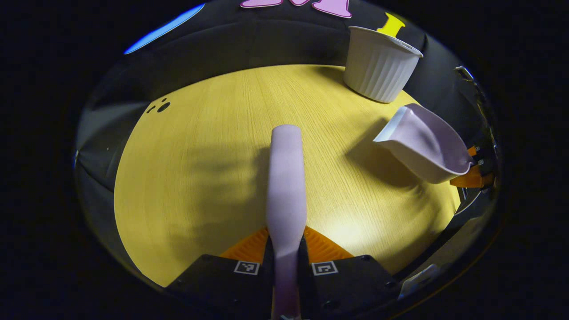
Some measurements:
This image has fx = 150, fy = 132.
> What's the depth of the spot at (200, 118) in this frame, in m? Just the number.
0.260
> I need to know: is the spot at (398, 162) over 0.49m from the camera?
No.
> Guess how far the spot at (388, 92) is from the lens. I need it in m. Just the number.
0.261
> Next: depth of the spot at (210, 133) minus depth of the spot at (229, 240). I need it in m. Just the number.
0.086
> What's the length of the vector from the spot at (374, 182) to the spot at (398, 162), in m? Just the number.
0.088
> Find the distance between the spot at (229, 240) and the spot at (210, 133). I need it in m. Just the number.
0.211
